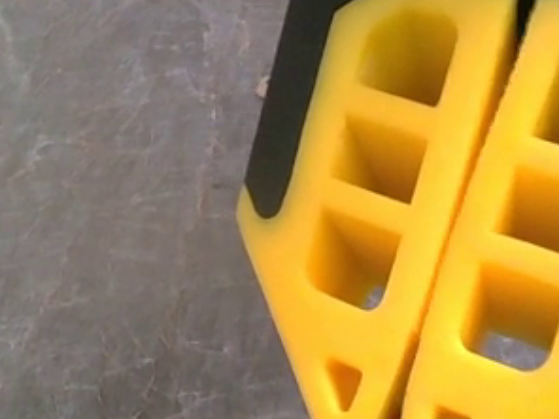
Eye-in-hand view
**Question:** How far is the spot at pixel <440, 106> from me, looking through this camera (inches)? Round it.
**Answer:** 3 in

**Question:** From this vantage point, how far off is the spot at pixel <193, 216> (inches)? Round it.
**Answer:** 14 in

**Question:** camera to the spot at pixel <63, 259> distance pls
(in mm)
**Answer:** 344 mm

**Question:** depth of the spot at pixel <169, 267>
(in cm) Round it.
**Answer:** 34 cm

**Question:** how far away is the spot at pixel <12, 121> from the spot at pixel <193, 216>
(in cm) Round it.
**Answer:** 13 cm

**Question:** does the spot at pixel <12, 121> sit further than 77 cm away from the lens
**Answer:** No

